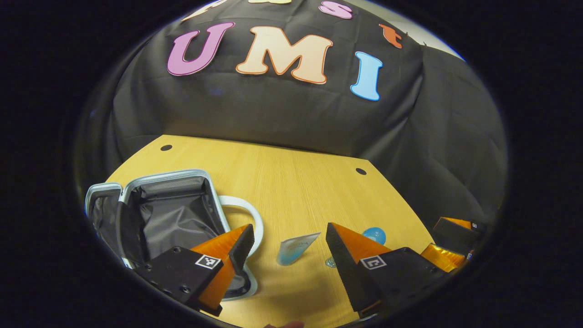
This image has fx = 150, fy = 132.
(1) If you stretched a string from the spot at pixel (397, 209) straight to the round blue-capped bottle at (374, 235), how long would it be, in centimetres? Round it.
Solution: I get 35 centimetres.
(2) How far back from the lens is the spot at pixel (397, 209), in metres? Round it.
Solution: I'd say 0.38 metres.
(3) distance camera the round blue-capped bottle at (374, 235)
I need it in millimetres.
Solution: Looks like 147 millimetres.
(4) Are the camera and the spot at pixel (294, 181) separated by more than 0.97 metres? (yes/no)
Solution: No.
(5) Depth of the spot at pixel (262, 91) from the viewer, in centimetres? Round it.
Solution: It's about 46 centimetres away.
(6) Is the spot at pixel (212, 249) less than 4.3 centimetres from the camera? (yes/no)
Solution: No.
